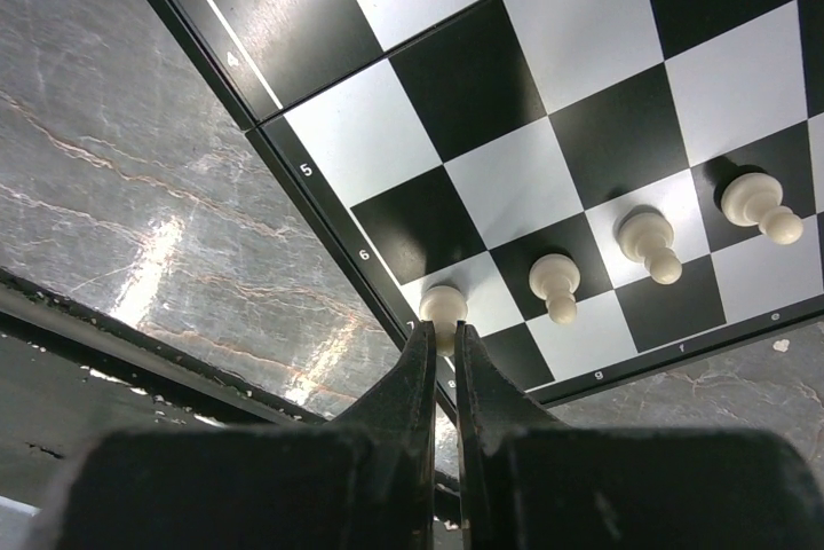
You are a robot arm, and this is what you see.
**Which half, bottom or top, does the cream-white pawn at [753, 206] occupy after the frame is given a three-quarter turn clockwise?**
Top.

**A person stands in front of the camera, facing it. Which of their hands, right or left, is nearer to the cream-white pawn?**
Left.

